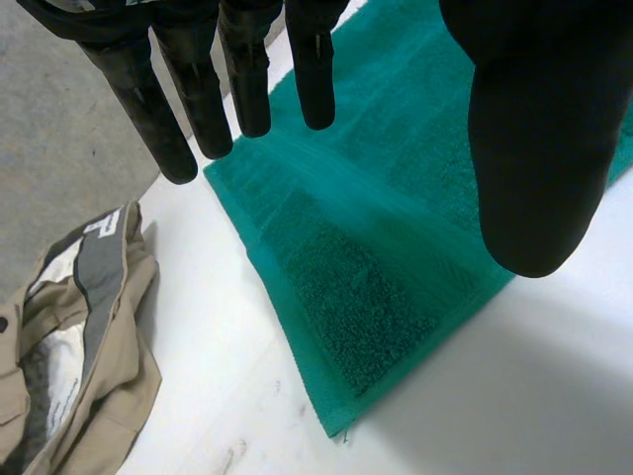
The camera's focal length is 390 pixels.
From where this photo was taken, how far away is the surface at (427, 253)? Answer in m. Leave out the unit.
0.203
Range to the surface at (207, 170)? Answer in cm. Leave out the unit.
48.9
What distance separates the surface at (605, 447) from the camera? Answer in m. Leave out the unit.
0.122
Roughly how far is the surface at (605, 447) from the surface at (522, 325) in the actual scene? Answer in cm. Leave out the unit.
4.6
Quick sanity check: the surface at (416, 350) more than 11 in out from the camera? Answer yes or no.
no
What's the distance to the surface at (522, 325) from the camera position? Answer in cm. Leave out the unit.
15.4
